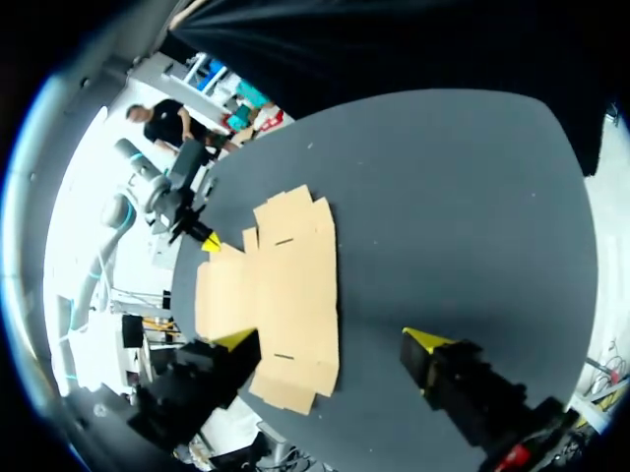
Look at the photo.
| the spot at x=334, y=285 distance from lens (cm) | 28.0 |
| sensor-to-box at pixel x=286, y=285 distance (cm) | 32.8 |
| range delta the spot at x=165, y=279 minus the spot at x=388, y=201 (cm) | 208.3 |
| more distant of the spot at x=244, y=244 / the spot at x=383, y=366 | spot at x=244, y=244 |
